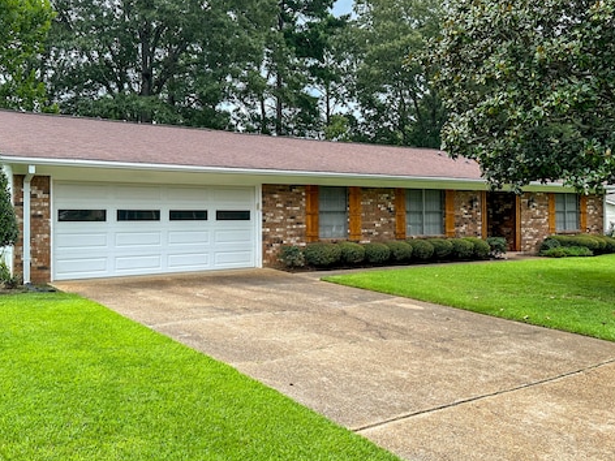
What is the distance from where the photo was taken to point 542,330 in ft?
21.7

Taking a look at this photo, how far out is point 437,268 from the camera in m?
12.9

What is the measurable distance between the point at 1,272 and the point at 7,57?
13.4 metres

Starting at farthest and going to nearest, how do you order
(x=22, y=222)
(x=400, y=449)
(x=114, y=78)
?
1. (x=114, y=78)
2. (x=22, y=222)
3. (x=400, y=449)

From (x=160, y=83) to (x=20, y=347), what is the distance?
24192 millimetres

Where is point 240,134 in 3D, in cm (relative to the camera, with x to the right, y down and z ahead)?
(-197, -283, 1535)

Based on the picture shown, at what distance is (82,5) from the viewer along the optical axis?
2482 centimetres

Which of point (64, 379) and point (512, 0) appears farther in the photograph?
point (512, 0)

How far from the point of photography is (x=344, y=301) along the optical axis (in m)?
8.44

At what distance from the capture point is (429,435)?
137 inches

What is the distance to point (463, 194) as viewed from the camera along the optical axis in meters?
16.1

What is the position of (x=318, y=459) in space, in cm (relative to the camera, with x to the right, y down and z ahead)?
(6, 130, 306)

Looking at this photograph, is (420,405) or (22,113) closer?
(420,405)

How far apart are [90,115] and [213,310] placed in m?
19.7

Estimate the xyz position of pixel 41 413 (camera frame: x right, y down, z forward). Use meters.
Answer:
(-1.76, 1.21, 3.55)

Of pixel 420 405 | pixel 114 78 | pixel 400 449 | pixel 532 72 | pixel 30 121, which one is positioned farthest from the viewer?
pixel 114 78

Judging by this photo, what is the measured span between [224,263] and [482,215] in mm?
8648

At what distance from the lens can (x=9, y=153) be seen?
9116 millimetres

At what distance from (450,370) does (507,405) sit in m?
0.87

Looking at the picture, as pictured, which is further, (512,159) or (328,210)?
(328,210)

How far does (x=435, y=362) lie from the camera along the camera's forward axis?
512 centimetres

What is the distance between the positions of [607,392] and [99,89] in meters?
27.1

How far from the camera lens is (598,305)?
8.18 metres
